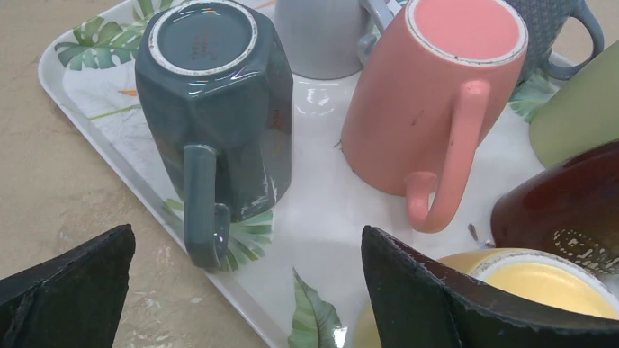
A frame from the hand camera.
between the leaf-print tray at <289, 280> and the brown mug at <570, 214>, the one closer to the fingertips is the leaf-print tray.
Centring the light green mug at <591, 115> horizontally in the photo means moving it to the left.
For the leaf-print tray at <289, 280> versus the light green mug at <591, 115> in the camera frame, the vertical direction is down.
